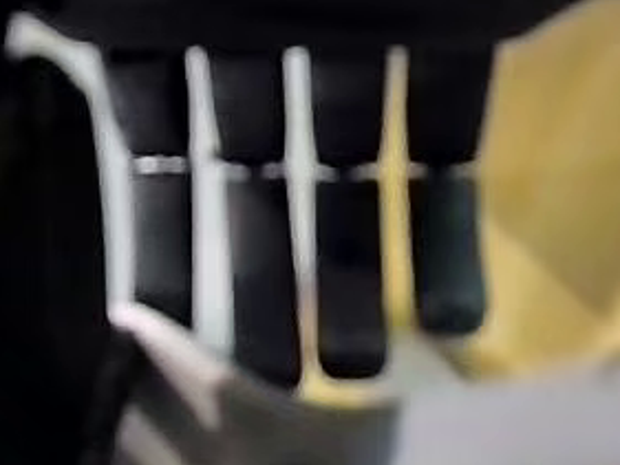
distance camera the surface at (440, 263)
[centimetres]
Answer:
12.2 centimetres
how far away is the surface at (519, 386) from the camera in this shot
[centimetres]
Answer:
13.4 centimetres
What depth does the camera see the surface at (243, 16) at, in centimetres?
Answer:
7.3 centimetres
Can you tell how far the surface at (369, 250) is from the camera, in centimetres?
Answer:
12.4 centimetres
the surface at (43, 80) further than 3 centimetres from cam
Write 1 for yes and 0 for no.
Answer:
1
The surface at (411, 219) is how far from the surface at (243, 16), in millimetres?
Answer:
61 millimetres
